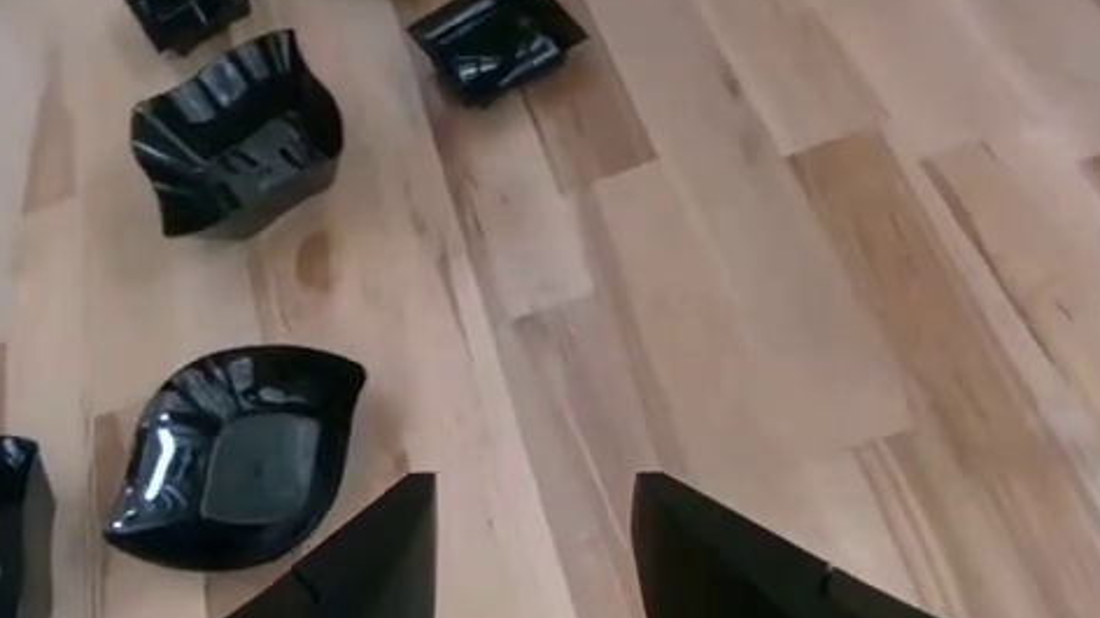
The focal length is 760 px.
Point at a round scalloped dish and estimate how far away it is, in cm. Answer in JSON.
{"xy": [231, 455], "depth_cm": 28.6}
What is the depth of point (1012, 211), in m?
0.270
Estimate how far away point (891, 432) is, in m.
0.251
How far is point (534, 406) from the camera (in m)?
0.283
